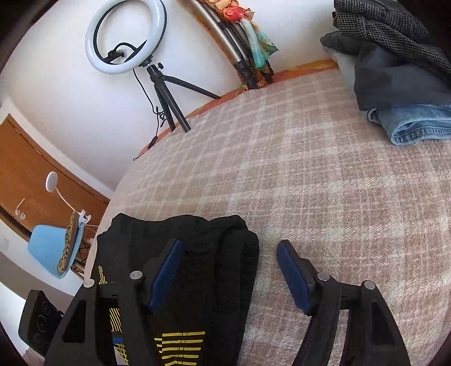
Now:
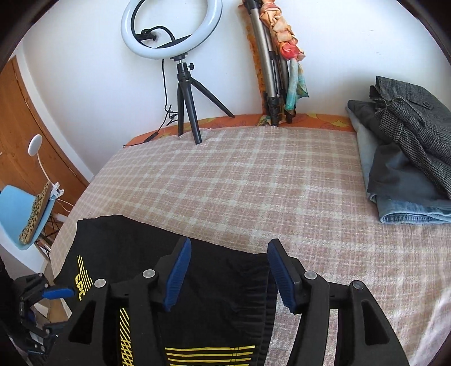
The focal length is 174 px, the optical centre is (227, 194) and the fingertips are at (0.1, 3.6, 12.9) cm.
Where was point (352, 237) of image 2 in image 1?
[358, 172]
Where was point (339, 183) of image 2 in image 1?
[328, 116]
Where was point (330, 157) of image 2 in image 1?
[314, 96]
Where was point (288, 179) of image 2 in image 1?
[268, 131]
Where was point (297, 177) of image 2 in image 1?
[278, 126]
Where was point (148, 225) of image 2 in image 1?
[145, 220]
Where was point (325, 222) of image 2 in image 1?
[316, 162]
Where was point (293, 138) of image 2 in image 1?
[272, 93]
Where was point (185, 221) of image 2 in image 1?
[173, 204]
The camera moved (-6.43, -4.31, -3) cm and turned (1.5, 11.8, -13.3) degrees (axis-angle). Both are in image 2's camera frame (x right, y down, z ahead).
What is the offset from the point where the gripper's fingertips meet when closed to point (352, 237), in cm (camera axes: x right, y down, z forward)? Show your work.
Same point in image 1: (358, 172)
Lens distortion: too large to triangulate
Estimated depth ~ 15.9 cm
Right of the camera ~ 14.6 cm
Down from the camera ~ 5.0 cm
Offset = (right, down, depth) - fingertips = (14.6, 5.0, 15.9) - (0.1, 3.6, 12.9) = (14.5, 1.4, 3.0) cm
Would the fingertips close on that exact spot? no
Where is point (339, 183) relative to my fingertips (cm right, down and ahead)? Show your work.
Same point in image 1: (328, 116)
Lens distortion: significant, but it mostly cancels in the depth
Corrected for the turn = (328, 116) rotated by (-1.5, -11.8, 13.3) degrees = (297, 147)
Shift in x = 297 - 339 = -42 px
Pixels from centre = 297 - 227 = 70 px
Depth = (focal length * move right - pixels from centre * move ahead) / shift = (174 * (-6.43) - 70 * (-3)) / (-42) = (-1118.82 - (-210)) / (-42) = -908.82 / (-42) = 21.6 cm
Right of the camera ~ 16.4 cm
Down from the camera ~ -1.7 cm
Offset = (right, down, depth) - fingertips = (16.4, -1.7, 21.6) - (0.1, 3.6, 12.9) = (16.3, -5.3, 8.7) cm
Would the fingertips close on that exact spot? no
